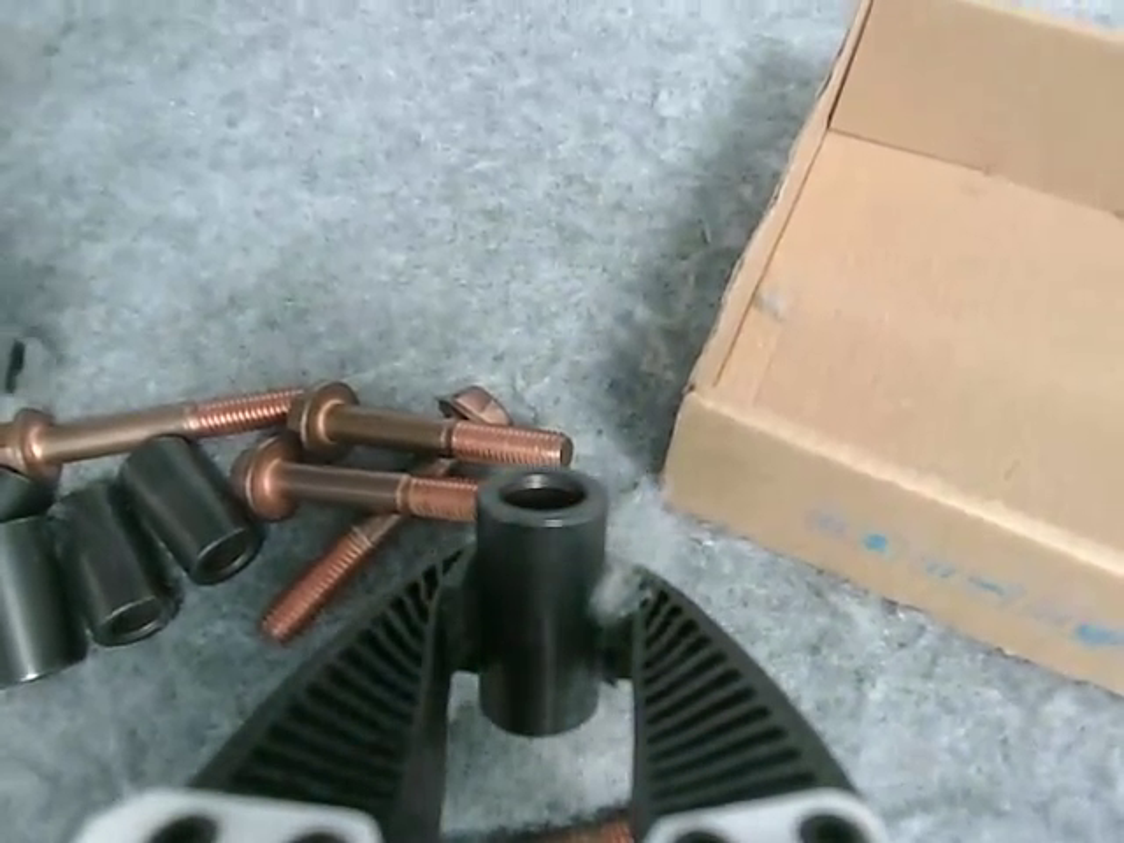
Prompt: Please, the length of the spare sleeves (centimetres)? Roughly is fine.
Response: 4 centimetres

Prompt: Tell me which of the black sleeve and the copper bolts is more distant from the lens.
Response: the copper bolts

